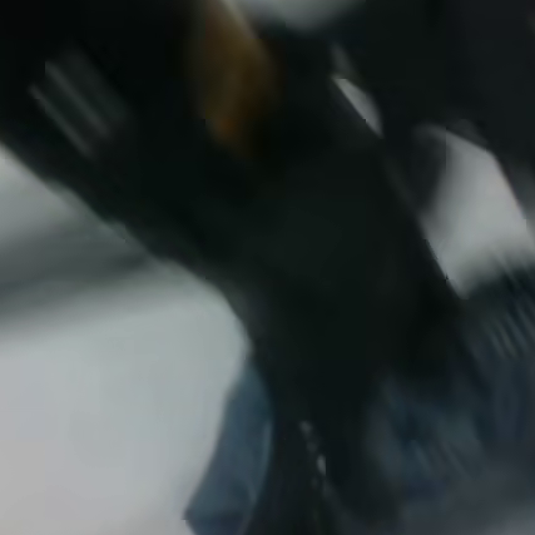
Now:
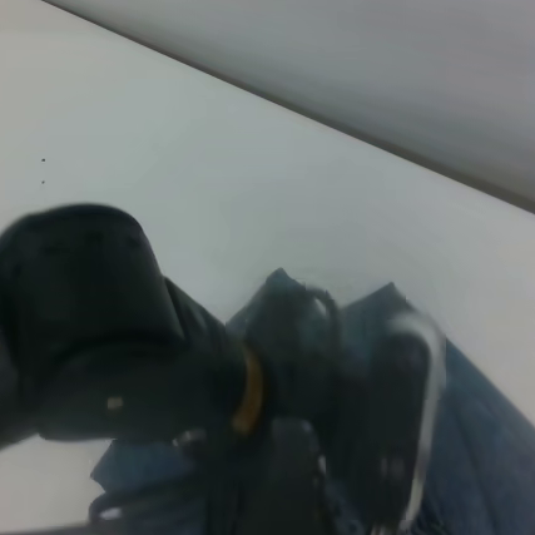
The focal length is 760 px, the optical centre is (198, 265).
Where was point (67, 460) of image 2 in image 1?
[140, 494]
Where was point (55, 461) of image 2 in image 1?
[127, 493]
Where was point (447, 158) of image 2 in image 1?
out of view
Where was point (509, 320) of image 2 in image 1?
out of view
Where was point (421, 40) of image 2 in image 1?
out of view
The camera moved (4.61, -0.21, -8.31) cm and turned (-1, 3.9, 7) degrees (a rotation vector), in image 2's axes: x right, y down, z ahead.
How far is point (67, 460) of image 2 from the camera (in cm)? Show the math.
Match in image 1: (140, 494)
Lens distortion: small
With the camera's turn undone = (140, 494) rotated by (1, -3.9, -7) degrees = (116, 490)
Shift in x = 116 − 67 = 49 px
Pixels from centre = 116 − 198 = -82 px
Depth = (focal length × move right − pixels from centre × move ahead) / shift = (760 × 4.61 − (-82) × (-8.31)) / 49 = (3503.6 − 681.42) / 49 = 2822.18 / 49 = 57.6 cm
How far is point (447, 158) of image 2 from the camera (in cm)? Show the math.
Match in image 1: out of view, so can't triangulate
Depth ≈ 63.9 cm
